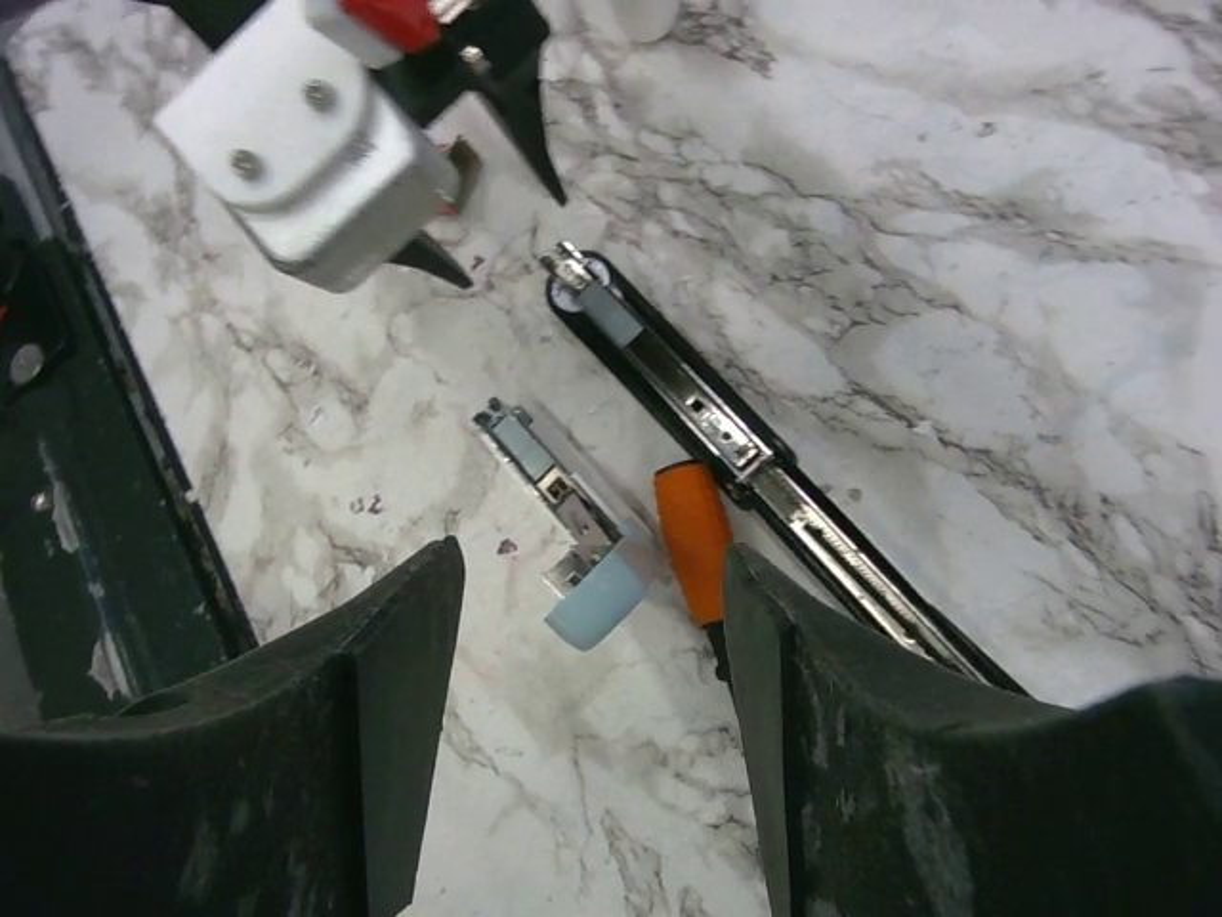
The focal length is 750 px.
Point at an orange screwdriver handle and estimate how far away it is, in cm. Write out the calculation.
Pixel: (697, 533)
Endpoints: (668, 552), (730, 533)
Size in pixels = √((730 − 668)² + (552 − 533)²) = 65 px
Actual size ≈ 2.5 cm
Distance from the camera = focal length × actual size ÷ size in pixels = 750 × 2.5 ÷ 65 = 28.8 cm
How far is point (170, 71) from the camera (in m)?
0.531
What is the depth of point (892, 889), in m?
0.064
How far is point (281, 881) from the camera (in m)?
0.073
